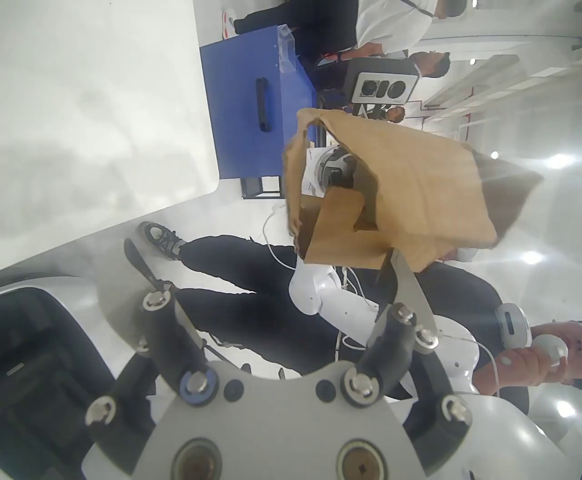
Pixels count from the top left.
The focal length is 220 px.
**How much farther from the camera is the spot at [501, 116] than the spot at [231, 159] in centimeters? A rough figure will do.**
375 centimetres

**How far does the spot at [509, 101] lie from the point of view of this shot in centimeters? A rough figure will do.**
428 centimetres

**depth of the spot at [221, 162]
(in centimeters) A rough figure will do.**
74 centimetres

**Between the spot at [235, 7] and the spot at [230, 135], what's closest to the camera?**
the spot at [230, 135]

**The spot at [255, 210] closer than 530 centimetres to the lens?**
yes

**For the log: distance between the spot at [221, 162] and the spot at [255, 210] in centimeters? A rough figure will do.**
166 centimetres

